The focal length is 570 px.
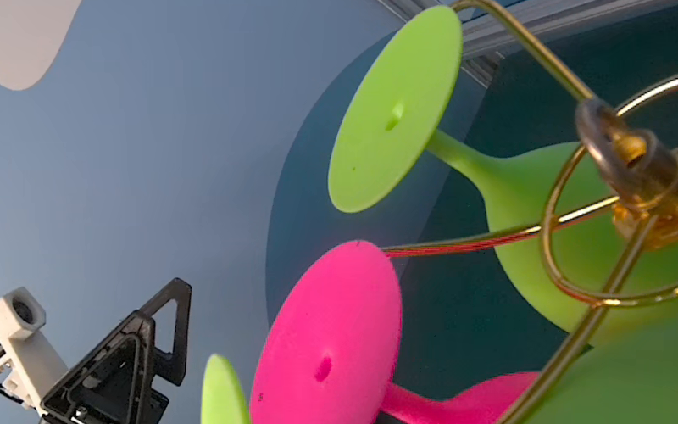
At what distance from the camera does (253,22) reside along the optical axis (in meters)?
0.779

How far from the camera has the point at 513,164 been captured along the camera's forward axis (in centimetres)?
25.2

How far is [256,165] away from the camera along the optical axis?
2.592 ft

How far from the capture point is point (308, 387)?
0.176 m

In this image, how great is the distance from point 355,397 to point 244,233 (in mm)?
646

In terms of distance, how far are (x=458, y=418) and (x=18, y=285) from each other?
2.062 feet

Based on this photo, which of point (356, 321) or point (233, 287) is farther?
point (233, 287)

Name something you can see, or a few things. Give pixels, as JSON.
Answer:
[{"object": "gold wire stand", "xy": [674, 187]}]

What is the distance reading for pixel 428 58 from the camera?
21.6 cm

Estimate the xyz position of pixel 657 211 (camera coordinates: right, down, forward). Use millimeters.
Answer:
(70, 1, 141)

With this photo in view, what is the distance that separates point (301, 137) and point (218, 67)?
144 millimetres

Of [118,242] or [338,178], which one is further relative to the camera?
[118,242]

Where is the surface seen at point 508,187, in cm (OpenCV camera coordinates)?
(6.6, -0.7, 24.7)

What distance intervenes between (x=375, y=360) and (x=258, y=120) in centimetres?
66.1

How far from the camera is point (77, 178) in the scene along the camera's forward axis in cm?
68.2

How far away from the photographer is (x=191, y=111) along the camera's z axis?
29.35 inches

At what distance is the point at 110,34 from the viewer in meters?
0.696

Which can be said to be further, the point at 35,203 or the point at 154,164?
the point at 154,164
